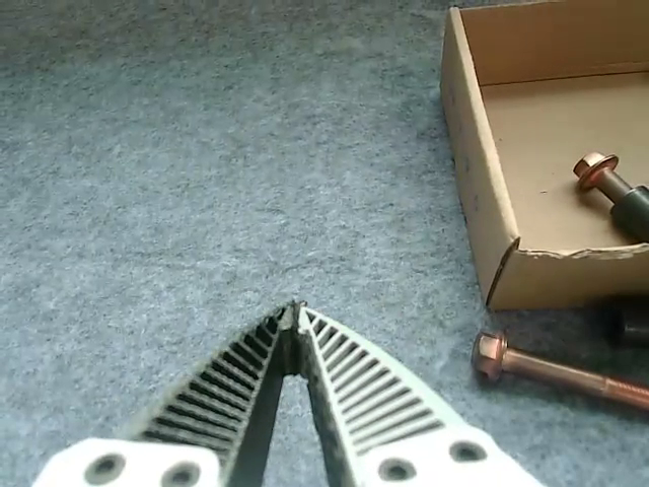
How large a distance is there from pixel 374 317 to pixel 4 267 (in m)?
0.205

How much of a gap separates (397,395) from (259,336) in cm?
4.0

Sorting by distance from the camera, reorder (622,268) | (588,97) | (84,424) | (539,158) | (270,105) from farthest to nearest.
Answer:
(270,105), (588,97), (539,158), (84,424), (622,268)

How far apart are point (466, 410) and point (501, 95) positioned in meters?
0.185

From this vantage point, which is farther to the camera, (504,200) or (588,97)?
(588,97)

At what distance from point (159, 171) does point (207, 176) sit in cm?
3.2

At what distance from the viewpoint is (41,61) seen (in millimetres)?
376

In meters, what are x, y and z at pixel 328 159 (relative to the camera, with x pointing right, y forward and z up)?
(0.002, 0.265, 0.048)

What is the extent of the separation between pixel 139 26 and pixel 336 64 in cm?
18.6

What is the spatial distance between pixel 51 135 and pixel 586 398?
34.6cm

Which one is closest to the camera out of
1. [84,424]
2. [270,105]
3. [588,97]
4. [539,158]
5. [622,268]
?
[622,268]

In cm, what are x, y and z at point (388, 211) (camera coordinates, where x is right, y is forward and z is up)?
(3.4, 23.8, 1.6)

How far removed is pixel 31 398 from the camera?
0.668 feet

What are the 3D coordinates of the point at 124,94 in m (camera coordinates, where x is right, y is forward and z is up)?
(-0.144, 0.331, 0.107)

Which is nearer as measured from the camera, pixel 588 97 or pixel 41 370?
pixel 41 370

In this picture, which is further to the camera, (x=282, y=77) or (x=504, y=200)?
(x=282, y=77)

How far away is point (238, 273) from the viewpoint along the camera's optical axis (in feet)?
0.745

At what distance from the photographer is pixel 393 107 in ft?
0.934

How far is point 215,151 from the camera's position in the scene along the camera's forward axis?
0.928ft

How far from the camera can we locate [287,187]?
25.7 centimetres

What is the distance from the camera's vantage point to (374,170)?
10.05 inches

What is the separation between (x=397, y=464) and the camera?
0.075m

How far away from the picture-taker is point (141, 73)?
0.345m
